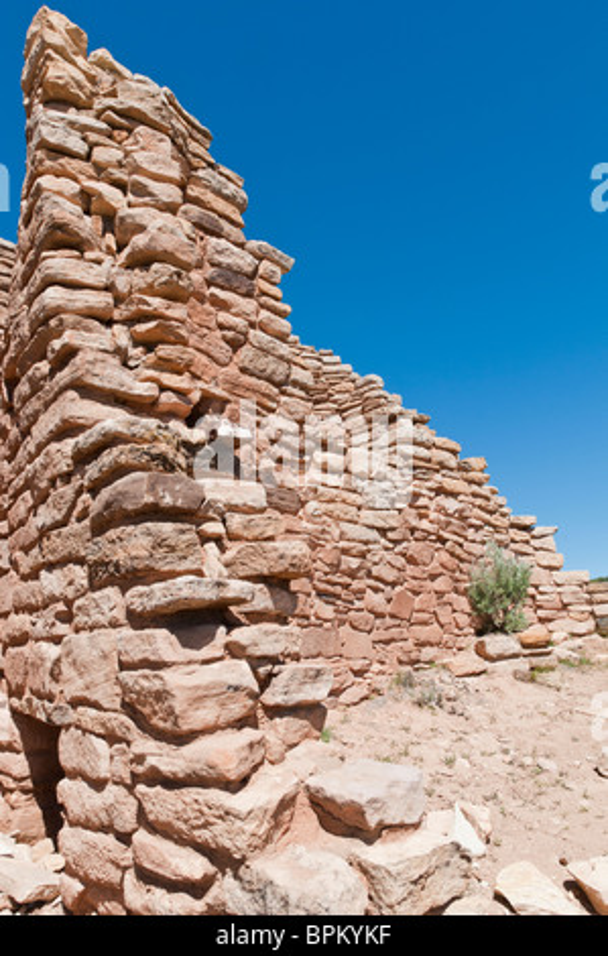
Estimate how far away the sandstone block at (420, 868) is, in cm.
187.3
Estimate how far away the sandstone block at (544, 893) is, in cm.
204.6
